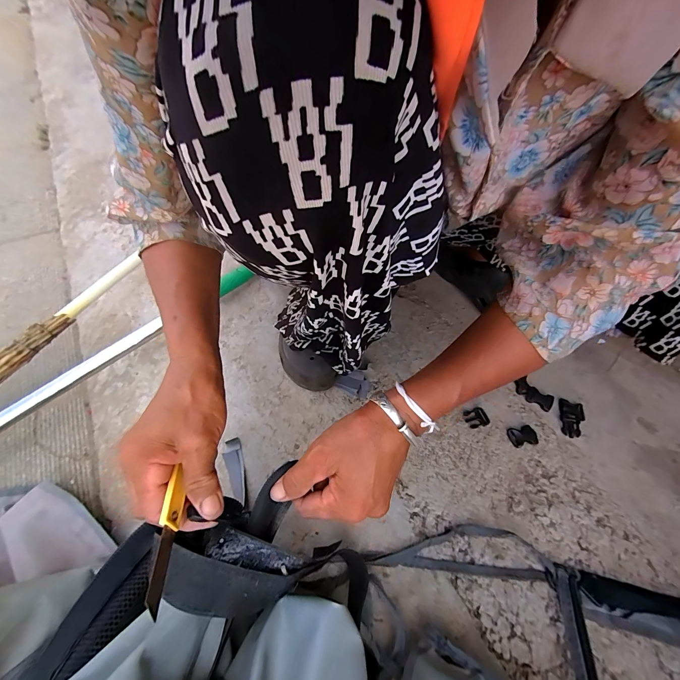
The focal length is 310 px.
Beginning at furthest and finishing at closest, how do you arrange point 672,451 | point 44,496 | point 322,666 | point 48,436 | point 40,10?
1. point 40,10
2. point 48,436
3. point 672,451
4. point 44,496
5. point 322,666

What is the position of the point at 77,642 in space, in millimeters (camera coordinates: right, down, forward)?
(-185, 213, 216)

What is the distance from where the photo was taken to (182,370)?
0.785 feet

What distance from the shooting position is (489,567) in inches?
13.47

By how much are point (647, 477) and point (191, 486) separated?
0.556m

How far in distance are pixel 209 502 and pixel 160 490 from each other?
0.035 m

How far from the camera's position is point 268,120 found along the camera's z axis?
0.318 ft

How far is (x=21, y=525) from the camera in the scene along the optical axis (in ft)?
1.185

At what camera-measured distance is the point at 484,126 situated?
0.411ft

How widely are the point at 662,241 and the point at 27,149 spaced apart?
1.433 meters

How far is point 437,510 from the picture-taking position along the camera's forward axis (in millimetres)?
371

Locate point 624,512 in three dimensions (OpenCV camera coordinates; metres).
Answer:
(0.356, 0.216, 0.384)

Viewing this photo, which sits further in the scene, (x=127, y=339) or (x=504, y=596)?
(x=127, y=339)

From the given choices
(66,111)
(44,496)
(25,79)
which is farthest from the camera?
(25,79)

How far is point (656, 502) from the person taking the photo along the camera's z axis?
39.3 cm

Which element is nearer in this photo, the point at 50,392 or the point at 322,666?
the point at 322,666

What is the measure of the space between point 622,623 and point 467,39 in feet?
1.698

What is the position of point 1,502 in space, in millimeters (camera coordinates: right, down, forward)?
(-464, 223, 420)

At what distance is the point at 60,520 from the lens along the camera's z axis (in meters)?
0.375

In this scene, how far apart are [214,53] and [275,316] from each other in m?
0.444

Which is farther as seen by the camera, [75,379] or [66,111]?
[66,111]

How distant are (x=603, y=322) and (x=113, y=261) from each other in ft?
2.640

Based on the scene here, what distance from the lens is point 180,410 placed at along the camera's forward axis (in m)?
0.222
